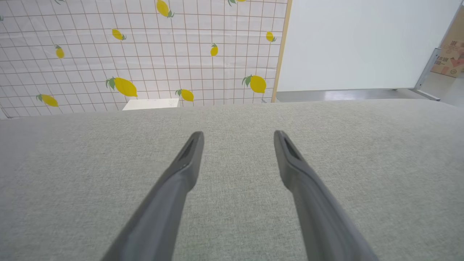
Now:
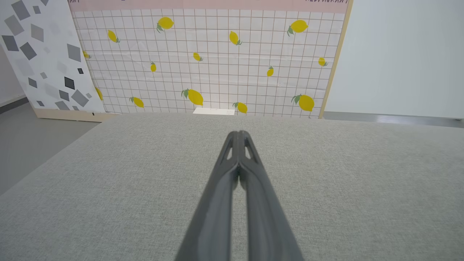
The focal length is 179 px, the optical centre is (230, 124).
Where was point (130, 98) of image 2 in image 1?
[37, 97]
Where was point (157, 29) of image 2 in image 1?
[56, 0]
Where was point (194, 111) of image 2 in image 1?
[126, 106]
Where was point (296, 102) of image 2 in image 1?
[247, 84]
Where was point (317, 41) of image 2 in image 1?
[262, 11]
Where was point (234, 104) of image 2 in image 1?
[177, 92]
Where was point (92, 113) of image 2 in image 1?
out of view
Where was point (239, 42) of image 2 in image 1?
[170, 13]
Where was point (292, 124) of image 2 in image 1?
[234, 114]
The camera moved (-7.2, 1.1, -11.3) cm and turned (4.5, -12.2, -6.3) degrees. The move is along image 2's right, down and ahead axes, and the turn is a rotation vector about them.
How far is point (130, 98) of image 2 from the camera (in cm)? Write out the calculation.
In image 1: (37, 97)
Lens distortion: too large to triangulate
Depth by eye ≈ 101.0 cm
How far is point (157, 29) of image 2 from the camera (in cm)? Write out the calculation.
In image 1: (56, 0)
Lens distortion: too large to triangulate
Depth by eye ≈ 81.3 cm
